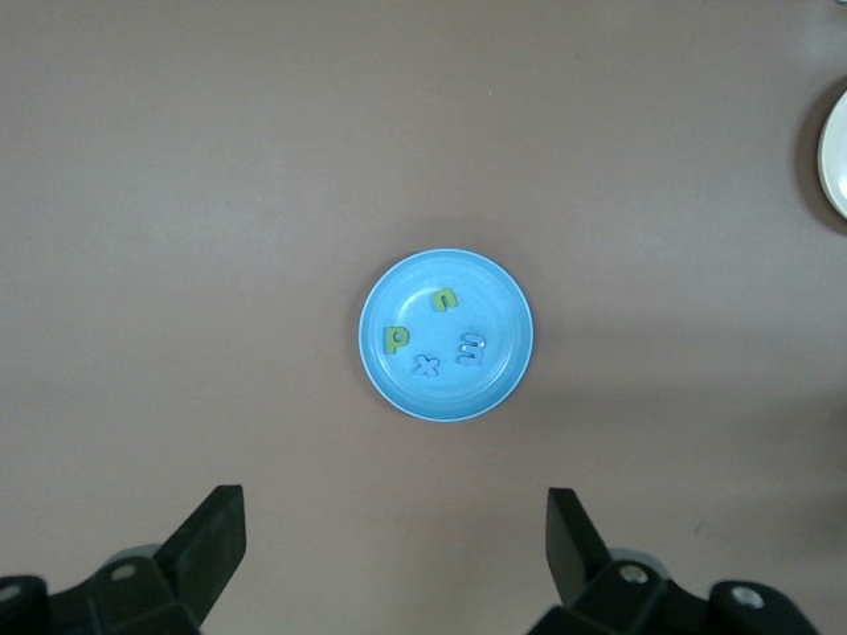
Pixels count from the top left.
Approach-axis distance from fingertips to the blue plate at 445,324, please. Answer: ~17.5 inches
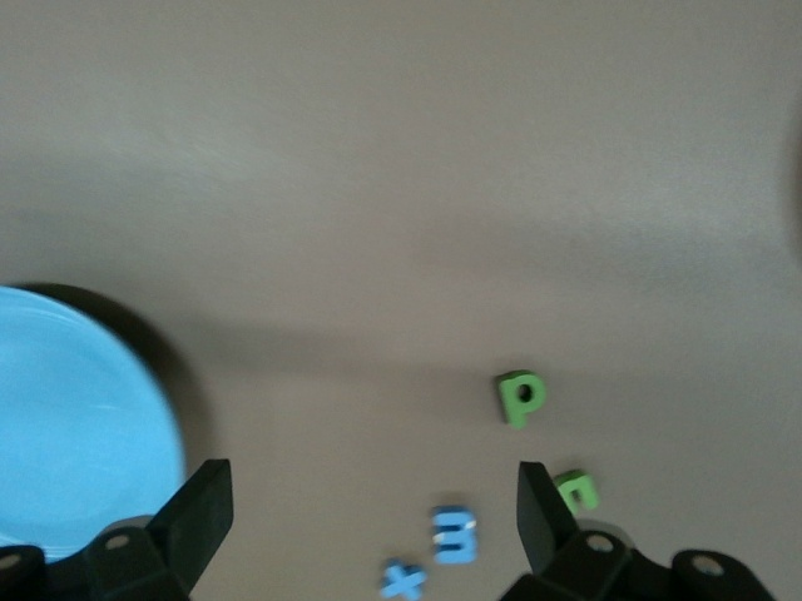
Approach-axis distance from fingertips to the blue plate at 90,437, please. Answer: ~5.0 inches
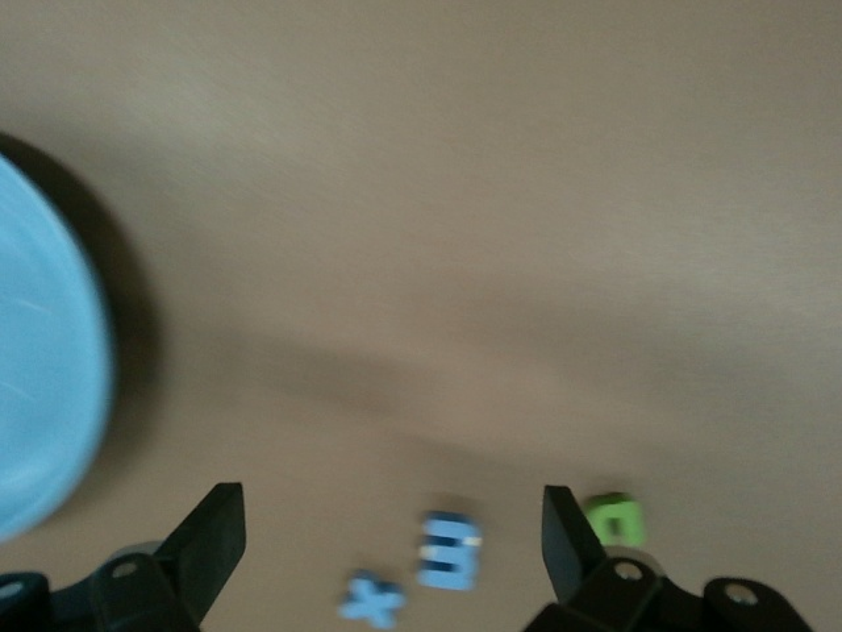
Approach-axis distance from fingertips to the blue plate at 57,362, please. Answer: ~2.8 inches
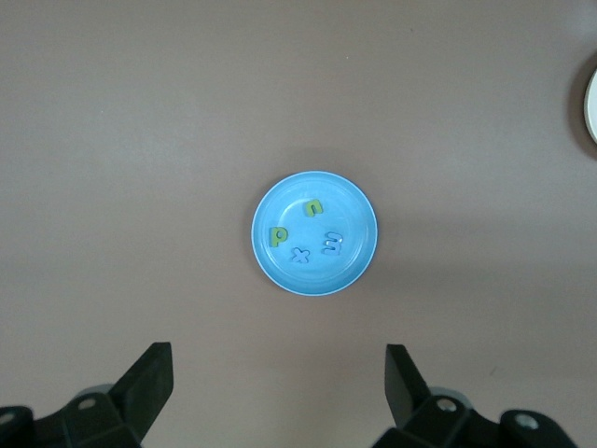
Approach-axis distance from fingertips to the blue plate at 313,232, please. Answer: ~17.0 inches
